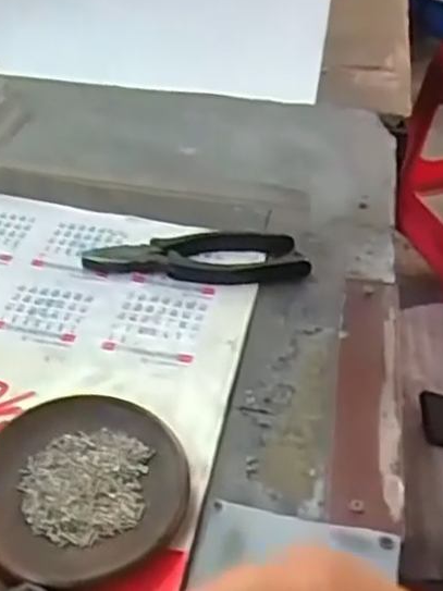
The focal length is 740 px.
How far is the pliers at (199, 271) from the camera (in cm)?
54.9
